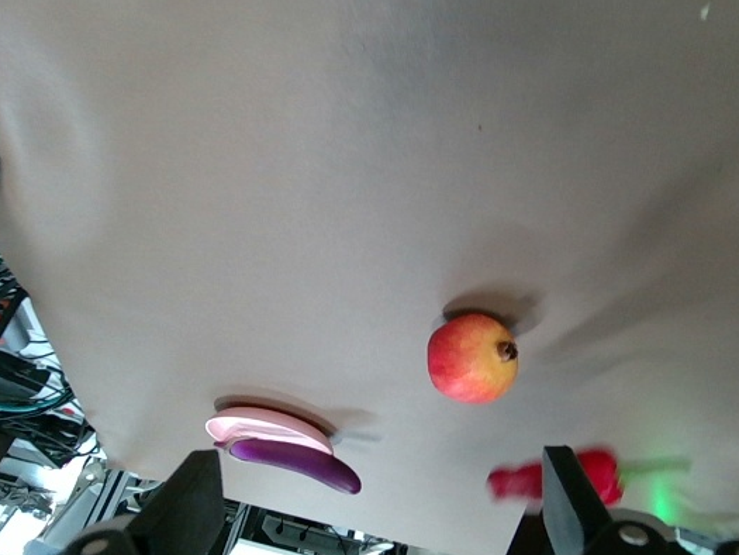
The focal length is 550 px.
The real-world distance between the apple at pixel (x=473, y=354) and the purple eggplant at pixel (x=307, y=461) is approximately 18.6 in.
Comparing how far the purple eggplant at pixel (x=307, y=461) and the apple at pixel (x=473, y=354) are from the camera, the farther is the purple eggplant.
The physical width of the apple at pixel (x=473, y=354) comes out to 2.9 in.
